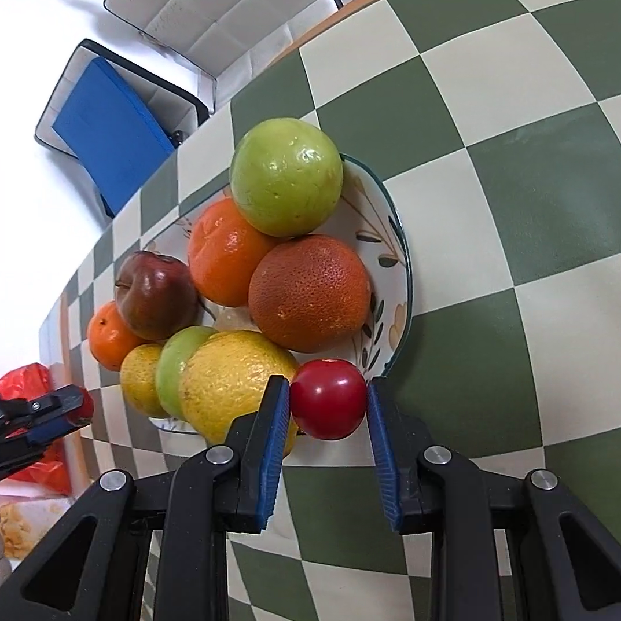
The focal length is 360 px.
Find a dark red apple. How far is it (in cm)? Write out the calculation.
Position in the image: (327, 389)
Edge pixels: (328, 359), (328, 439)
Span in the image = 439 - 359 = 80 px
Physical span ≈ 2.9 cm
Distance from the camera = focal length × physical span / span in the image = 360 × 2.9 / 80 = 13.1 cm
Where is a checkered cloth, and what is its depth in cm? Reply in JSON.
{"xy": [604, 318], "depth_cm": 12.2}
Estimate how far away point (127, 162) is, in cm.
78.8
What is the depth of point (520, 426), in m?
0.140
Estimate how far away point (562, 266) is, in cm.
13.5
